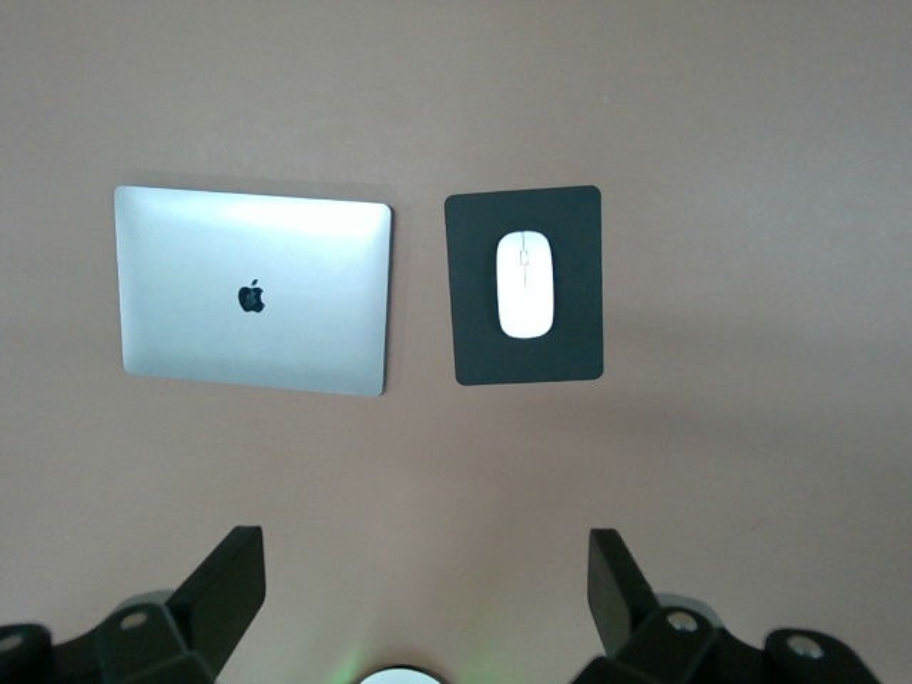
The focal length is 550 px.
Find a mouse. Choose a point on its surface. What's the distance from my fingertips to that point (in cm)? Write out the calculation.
Where the fingertips would meet: at (425, 556), depth ~ 16.4 cm
Mouse: at (523, 250), depth ~ 57.1 cm
Forward = object depth - fingertip depth = 57.1 - 16.4 = 40.7 cm
Right of the fingertips ~ 7.6 cm
Down from the fingertips ~ -16.3 cm
Total distance = sqrt(forward**2 + right**2 + down**2) = sqrt(40.7**2 + 7.6**2 + (-16.3)**2) = 44.5 cm
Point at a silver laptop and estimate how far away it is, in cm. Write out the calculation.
Pixel: (248, 288)
Edge pixels: (120, 282), (386, 300)
Span in pixels = sqrt((386 - 120)**2 + (300 - 282)**2) = 267 px
Physical span ~ 30.5 cm
Distance from the camera = focal length * physical span / span in pixels = 550 * 30.5 / 267 = 62.8 cm
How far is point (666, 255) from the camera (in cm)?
58.7
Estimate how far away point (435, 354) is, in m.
0.621
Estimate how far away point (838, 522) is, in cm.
63.3
